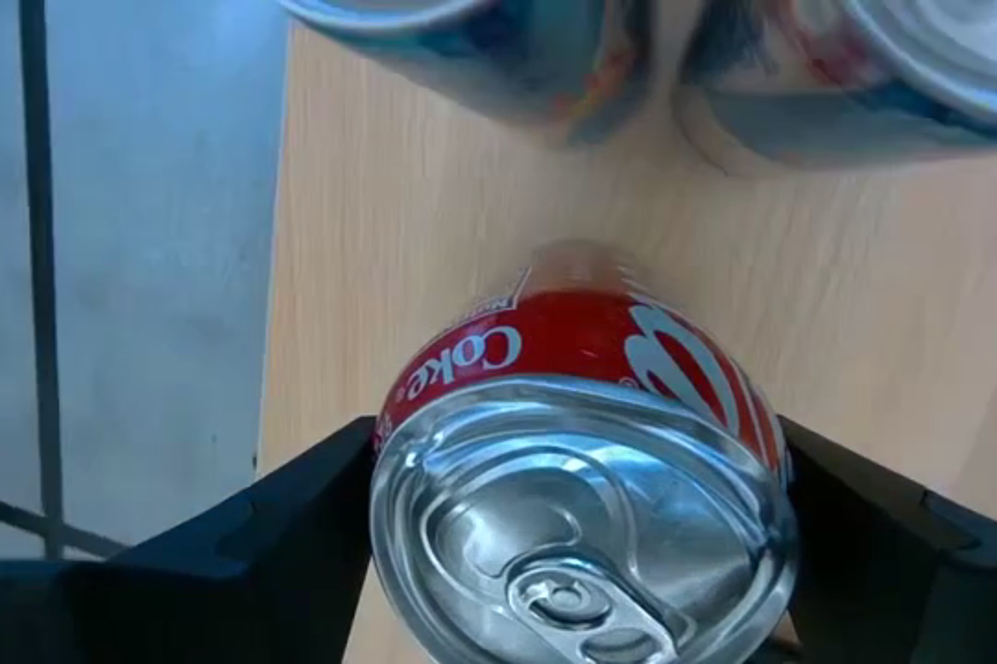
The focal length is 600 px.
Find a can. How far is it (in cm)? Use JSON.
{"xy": [584, 517], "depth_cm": 7.3}
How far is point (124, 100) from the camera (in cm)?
132.8
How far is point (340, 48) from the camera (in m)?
0.196
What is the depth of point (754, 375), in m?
0.185
